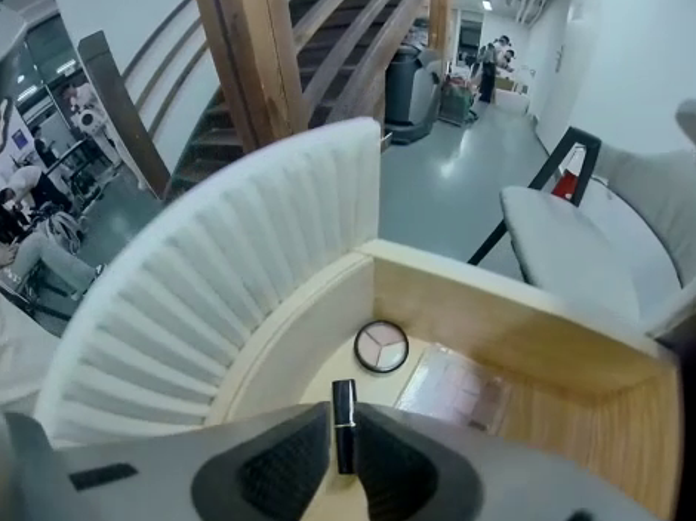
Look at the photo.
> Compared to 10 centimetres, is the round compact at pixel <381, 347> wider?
No
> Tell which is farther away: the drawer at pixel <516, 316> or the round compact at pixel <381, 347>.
round compact
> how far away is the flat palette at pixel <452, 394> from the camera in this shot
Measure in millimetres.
177
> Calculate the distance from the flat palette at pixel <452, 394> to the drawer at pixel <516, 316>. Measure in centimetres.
9.5
